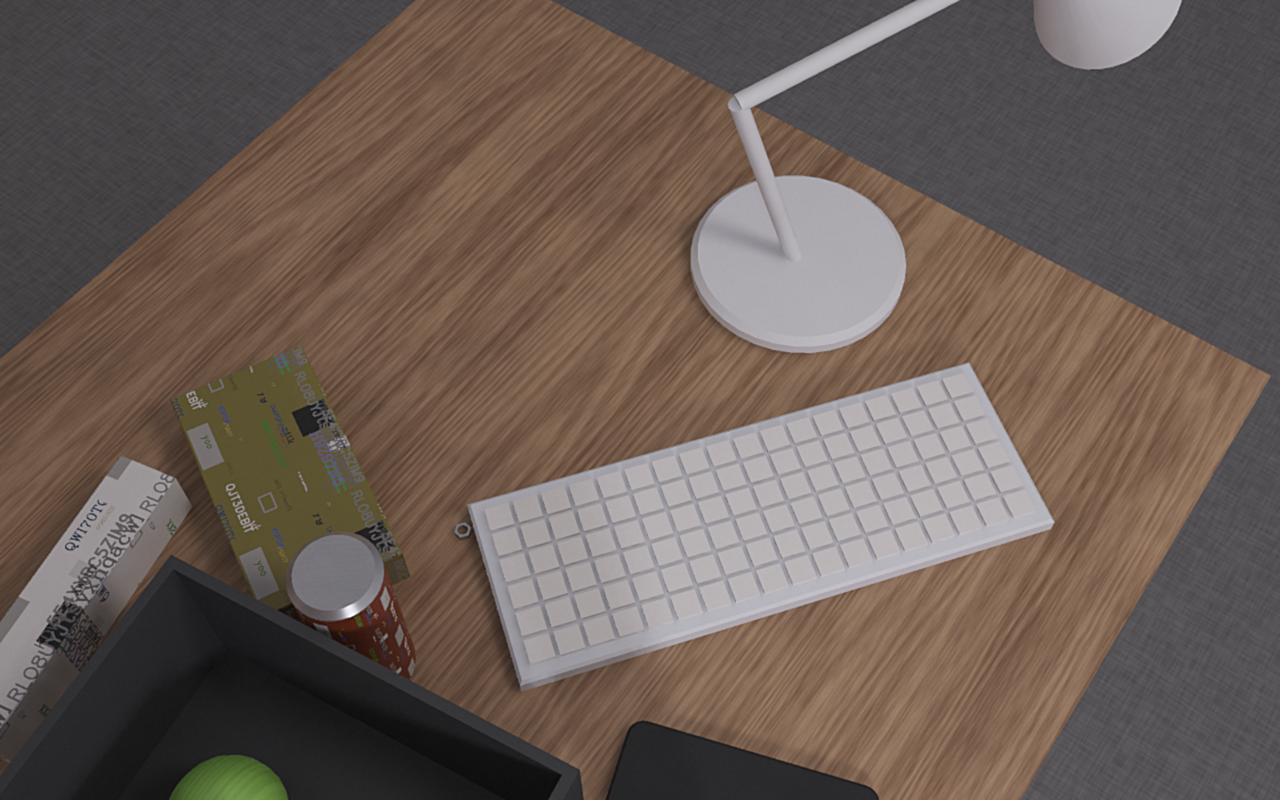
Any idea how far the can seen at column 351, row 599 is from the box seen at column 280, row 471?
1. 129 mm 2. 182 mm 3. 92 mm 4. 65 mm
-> 2. 182 mm
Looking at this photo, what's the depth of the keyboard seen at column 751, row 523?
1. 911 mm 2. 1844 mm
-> 1. 911 mm
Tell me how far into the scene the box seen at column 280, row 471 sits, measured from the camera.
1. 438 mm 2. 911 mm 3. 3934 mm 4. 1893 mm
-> 2. 911 mm
